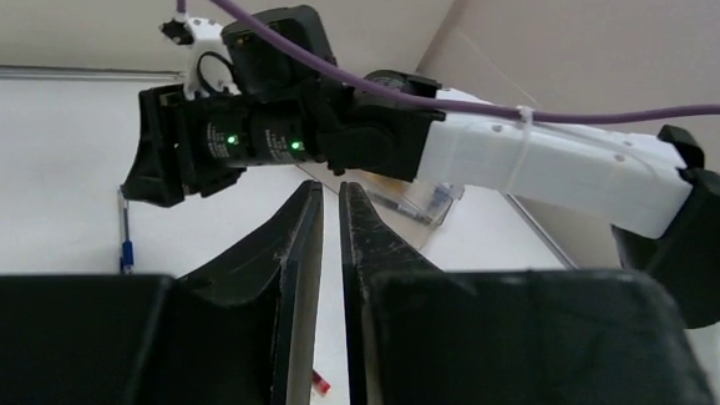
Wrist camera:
Tell me the gap between the fingertips and the blue pen. (Unit: cm)
Distance from the fingertips to the blue pen: 42.7 centimetres.

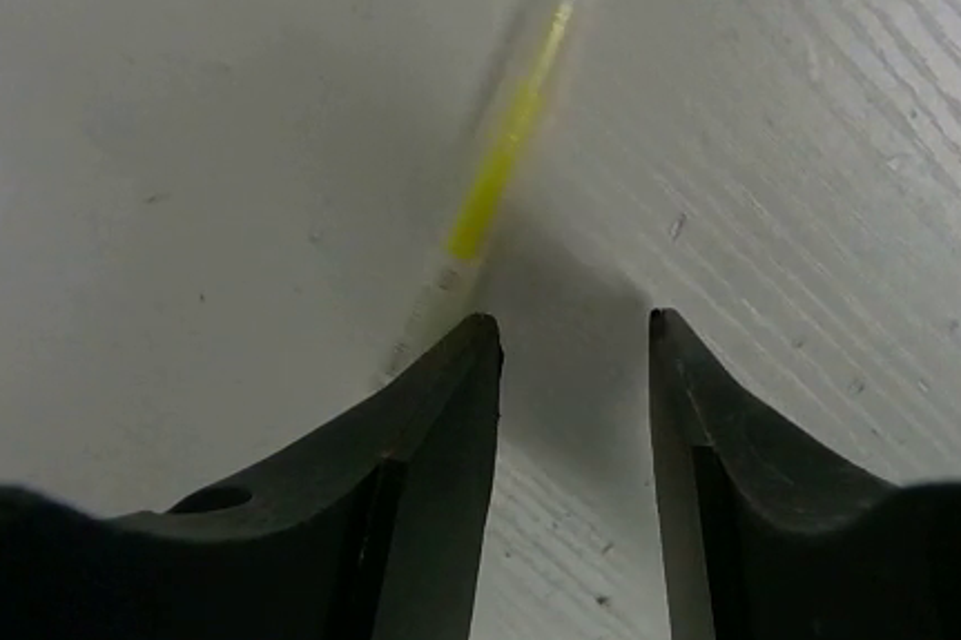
Tell me the gap between the fingertips and the yellow pen. (Unit: cm)
Distance from the fingertips to the yellow pen: 2.4 centimetres.

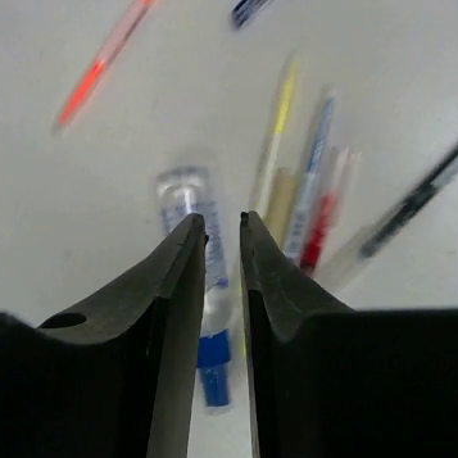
Tell me the gap between the fingertips and the blue cap. (Unit: cm)
Distance from the fingertips to the blue cap: 15.9 centimetres.

